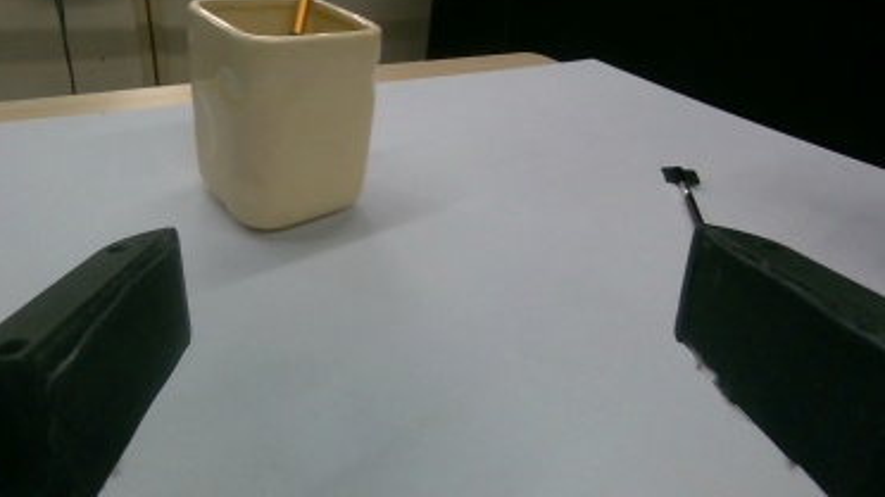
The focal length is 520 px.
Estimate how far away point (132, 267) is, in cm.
7.2
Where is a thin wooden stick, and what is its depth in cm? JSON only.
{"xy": [303, 13], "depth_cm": 30.1}
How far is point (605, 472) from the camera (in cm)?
19.3
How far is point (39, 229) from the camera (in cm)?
27.2
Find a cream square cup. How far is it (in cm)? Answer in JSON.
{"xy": [284, 108], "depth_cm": 24.7}
